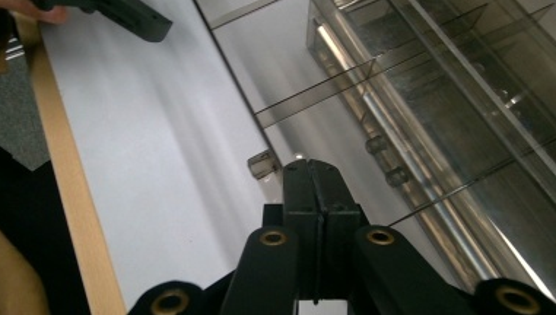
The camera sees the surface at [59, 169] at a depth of 25 centimetres.
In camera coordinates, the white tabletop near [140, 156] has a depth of 23 centimetres.
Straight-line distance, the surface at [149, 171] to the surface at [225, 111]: 7 centimetres.
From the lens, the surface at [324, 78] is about 25 centimetres away.
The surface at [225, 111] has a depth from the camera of 25 centimetres.
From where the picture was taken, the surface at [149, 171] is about 23 centimetres away.
